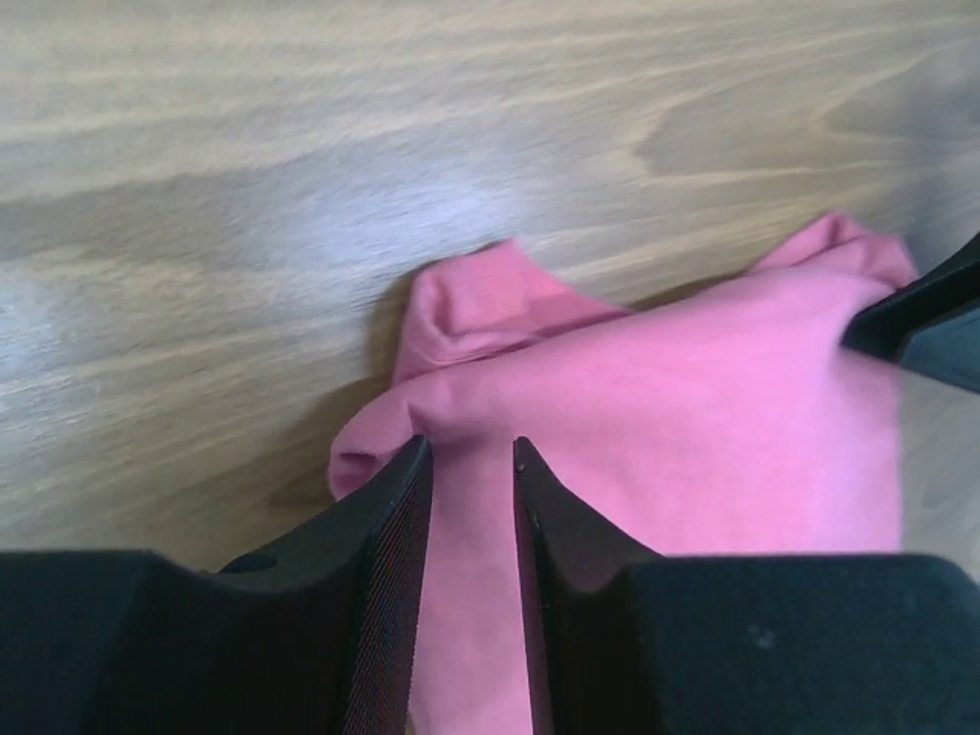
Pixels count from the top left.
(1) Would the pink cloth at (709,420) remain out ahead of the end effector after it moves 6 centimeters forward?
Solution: no
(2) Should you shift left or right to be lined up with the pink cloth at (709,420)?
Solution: The answer is right.
